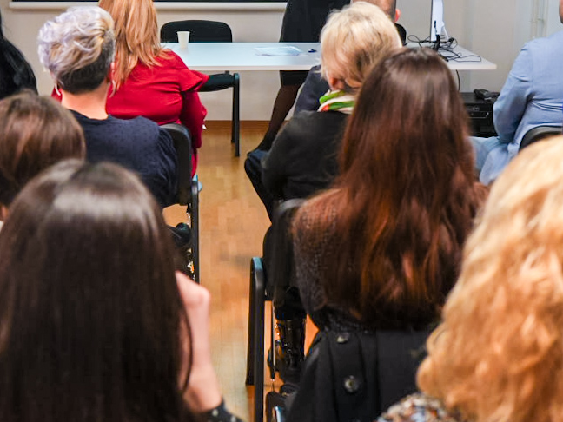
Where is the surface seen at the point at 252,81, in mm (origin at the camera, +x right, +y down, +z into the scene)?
(-204, -905, 7230)

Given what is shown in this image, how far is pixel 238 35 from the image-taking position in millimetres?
7048

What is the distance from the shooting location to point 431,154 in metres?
1.80

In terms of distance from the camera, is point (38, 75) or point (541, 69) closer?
point (541, 69)

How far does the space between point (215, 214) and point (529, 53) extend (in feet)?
6.40

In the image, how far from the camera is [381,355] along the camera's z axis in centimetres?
169

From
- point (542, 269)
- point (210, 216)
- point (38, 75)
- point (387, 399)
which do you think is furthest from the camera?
point (38, 75)

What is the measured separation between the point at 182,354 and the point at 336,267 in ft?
2.56

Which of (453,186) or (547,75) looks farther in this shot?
(547,75)

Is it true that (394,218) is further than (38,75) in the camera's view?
No

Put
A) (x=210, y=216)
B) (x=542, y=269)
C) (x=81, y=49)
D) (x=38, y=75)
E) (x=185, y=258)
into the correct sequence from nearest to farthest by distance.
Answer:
(x=542, y=269)
(x=81, y=49)
(x=185, y=258)
(x=210, y=216)
(x=38, y=75)

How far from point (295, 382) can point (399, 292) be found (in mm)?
814

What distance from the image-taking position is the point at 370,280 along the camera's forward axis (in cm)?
178

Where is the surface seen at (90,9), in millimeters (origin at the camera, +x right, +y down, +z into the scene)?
(-550, -581, 2947)

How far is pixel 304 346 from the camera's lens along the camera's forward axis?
2.94 metres

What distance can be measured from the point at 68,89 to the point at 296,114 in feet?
2.08

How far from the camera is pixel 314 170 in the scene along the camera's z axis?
109 inches

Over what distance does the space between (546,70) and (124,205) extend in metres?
2.88

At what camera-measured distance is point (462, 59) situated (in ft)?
16.8

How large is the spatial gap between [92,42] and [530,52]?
64.4 inches

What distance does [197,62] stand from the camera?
4.91 m

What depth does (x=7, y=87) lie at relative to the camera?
358cm

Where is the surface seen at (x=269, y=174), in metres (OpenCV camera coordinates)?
(-0.03, -0.10, 2.80)
